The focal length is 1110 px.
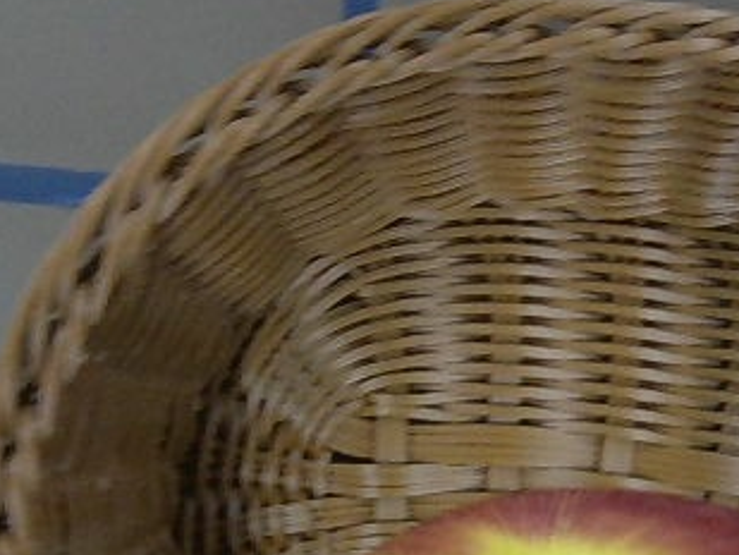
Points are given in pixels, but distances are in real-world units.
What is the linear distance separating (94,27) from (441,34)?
107 millimetres

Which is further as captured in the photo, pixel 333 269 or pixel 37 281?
pixel 333 269

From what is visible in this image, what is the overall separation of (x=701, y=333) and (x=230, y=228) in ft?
0.438

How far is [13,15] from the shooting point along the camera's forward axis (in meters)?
0.309

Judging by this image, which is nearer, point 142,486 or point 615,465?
point 142,486

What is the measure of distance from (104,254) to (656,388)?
5.96 inches

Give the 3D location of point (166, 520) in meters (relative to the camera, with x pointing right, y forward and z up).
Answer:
(-0.051, 0.288, -0.062)

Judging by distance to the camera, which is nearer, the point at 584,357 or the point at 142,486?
the point at 142,486

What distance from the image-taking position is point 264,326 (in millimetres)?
297

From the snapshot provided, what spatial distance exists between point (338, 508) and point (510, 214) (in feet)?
0.301

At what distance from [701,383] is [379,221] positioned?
101 millimetres

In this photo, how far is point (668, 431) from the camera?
0.302 meters

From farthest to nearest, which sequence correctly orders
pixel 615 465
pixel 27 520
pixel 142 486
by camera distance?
pixel 615 465 > pixel 142 486 > pixel 27 520

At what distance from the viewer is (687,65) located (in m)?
0.257

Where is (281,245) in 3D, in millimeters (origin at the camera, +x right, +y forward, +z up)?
(-22, 283, 8)

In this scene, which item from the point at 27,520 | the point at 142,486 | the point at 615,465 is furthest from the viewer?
the point at 615,465

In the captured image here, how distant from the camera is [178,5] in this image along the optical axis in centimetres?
31.1

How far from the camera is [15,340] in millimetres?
240

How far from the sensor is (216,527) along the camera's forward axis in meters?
0.292

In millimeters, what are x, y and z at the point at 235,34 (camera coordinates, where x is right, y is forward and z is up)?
(-36, 311, 65)

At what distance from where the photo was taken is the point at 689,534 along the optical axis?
5.28 inches

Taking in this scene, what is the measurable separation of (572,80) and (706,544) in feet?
0.500

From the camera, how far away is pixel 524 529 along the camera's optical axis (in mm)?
138
